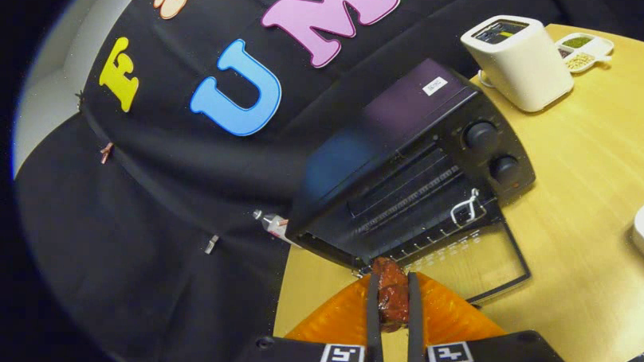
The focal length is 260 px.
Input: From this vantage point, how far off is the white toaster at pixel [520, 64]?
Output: The white toaster at pixel [520, 64] sits about 26.2 cm away.
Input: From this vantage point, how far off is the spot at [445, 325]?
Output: The spot at [445, 325] sits about 7.4 cm away.
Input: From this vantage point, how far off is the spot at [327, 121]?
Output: The spot at [327, 121] sits about 85.4 cm away.
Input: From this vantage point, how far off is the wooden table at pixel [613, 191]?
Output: The wooden table at pixel [613, 191] sits about 15.5 cm away.
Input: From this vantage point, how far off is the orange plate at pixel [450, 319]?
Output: The orange plate at pixel [450, 319] sits about 7.7 cm away.
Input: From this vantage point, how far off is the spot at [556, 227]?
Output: The spot at [556, 227] sits about 21.0 cm away.
